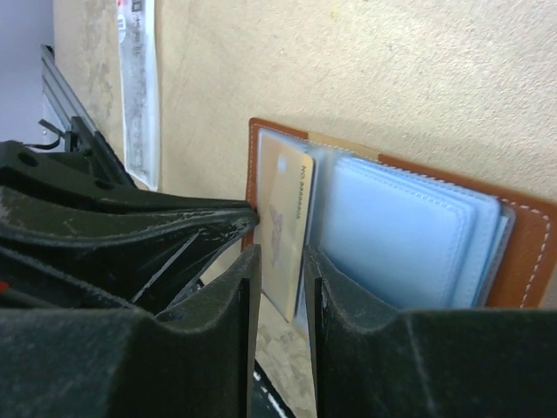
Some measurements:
<question>From the camera's point of view, is point (345, 383) or point (534, 277) farther away?</question>
<answer>Point (534, 277).</answer>
<question>How far is point (383, 152) from me, looking through this camera?</question>
<answer>14.4 centimetres.</answer>
<question>How far do you reckon point (408, 262) is from point (18, 291)?</question>
<answer>14.1 centimetres.</answer>
<question>What's the as-the-crow-flies distance from point (114, 78) to point (534, 277)?</question>
<answer>39.0 centimetres.</answer>
<question>Point (114, 78) is further than point (18, 291) by how much?</question>
<answer>23.2 centimetres.</answer>
<question>depth check: point (247, 75) vs point (408, 262), which is farther</question>
<answer>Point (247, 75).</answer>
<question>If you stretched a string from point (247, 75) straight to point (345, 383), how long would it be?</question>
<answer>18.1 centimetres.</answer>
